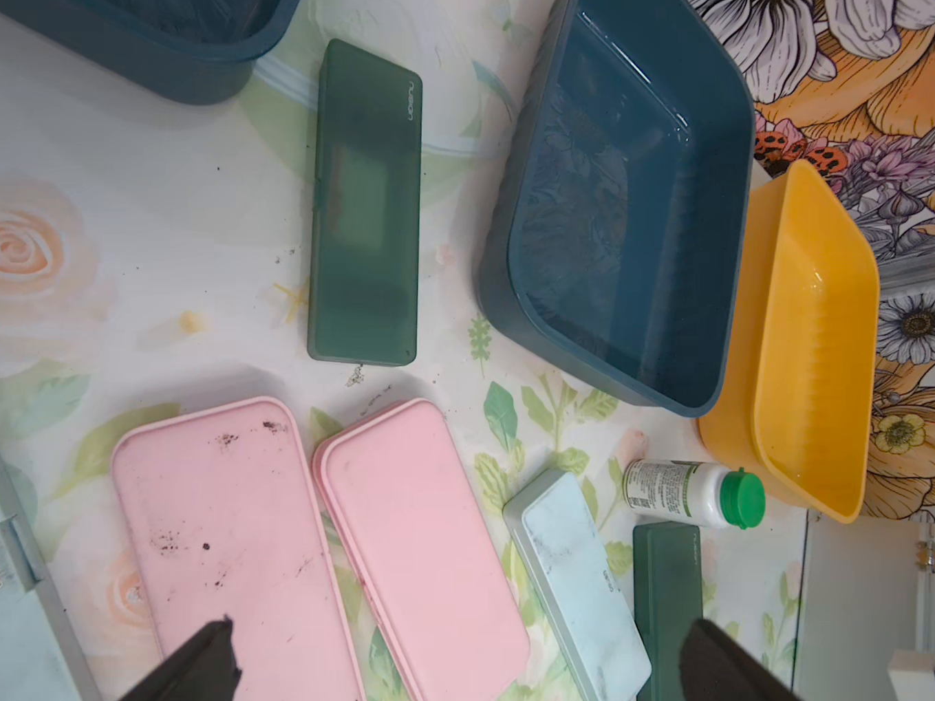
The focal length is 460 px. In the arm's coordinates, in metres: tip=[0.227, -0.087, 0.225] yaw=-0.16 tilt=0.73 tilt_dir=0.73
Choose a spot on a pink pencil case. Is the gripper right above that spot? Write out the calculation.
Pink pencil case: at (210, 473)
Going straight down, the gripper lands at: (298, 509)
Offset right in the picture ≈ -0.044 m
Offset up in the picture ≈ 0.019 m
Picture right, in the arm's axes = (cos(yaw), sin(yaw)) = (cos(-0.16), sin(-0.16)) = (0.987, -0.159)
Picture up, in the arm's axes = (-sin(yaw), cos(yaw)) = (0.159, 0.987)
Move = offset right × picture right + offset up × picture up = -0.044 × (0.987, -0.159) + 0.019 × (0.159, 0.987) = (-0.040, 0.026) m
Goal = tip + move = (0.227, -0.087) + (-0.040, 0.026) = (0.187, -0.061) m
Length of the move = √((-0.040)² + 0.026²) = 0.048 m
Lined up (within 0.02 m)? 0.048 ≥ 0.02, so no
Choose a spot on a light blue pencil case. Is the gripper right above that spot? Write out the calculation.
Light blue pencil case: at (549, 519)
Going straight down, the gripper lands at: (298, 509)
Offset right in the picture ≈ 0.186 m
Offset up in the picture ≈ -0.025 m
Picture right, in the arm's axes = (cos(yaw), sin(yaw)) = (cos(-0.16), sin(-0.16)) = (0.987, -0.159)
Picture up, in the arm's axes = (-sin(yaw), cos(yaw)) = (0.159, 0.987)
Move = offset right × picture right + offset up × picture up = 0.186 × (0.987, -0.159) + (-0.025) × (0.159, 0.987) = (0.180, -0.054) m
Goal = tip + move = (0.227, -0.087) + (0.180, -0.054) = (0.407, -0.141) m
Length of the move = √(0.180² + (-0.054)²) = 0.188 m
Lined up (within 0.02 m)? 0.188 ≥ 0.02, so no
